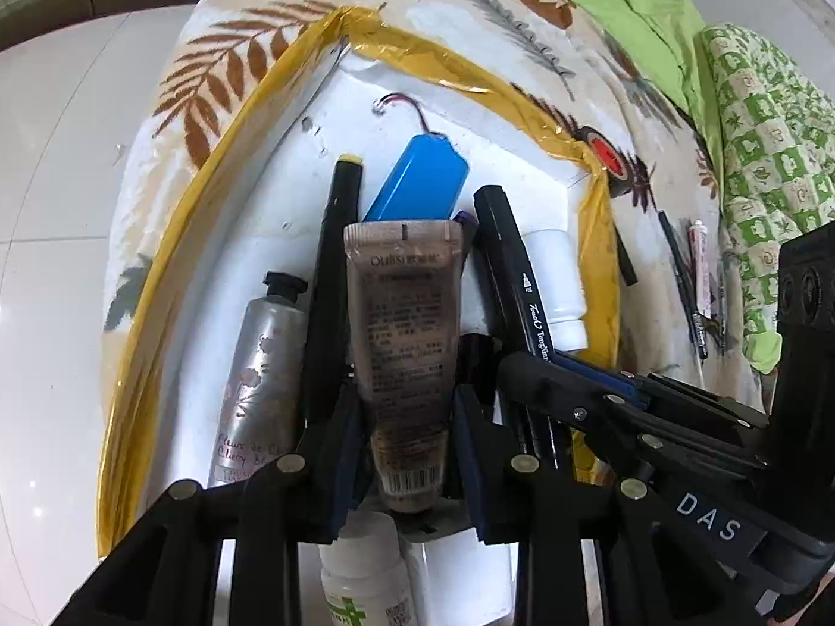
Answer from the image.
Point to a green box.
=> No green box in view
